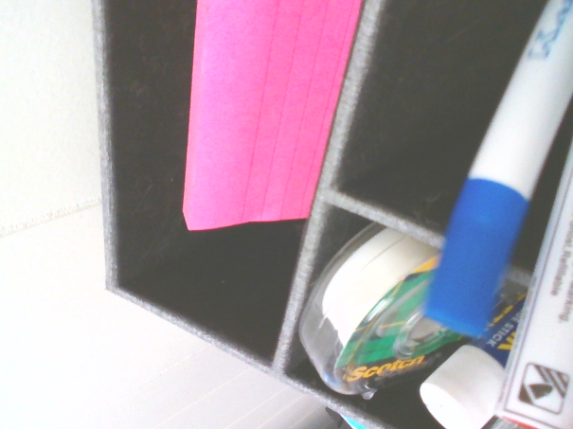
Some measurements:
Which has more distance from the camera: the tape dispenser at [384, 312] or point [10, 348]?
point [10, 348]

How far apart are the tape dispenser at [384, 312] and point [423, 374] in real space, point to point? [cm] Number only.
5.4

Point [423, 374] is it farther from camera than point [287, 394]? True or false?
false

Find the depth of point [29, 249]. [cm] Number only.
22.6

nearer the camera? point [3, 424] or point [394, 386]
point [394, 386]

I'd like the distance from the camera to point [241, 137]. [cm] Number only.
19.9

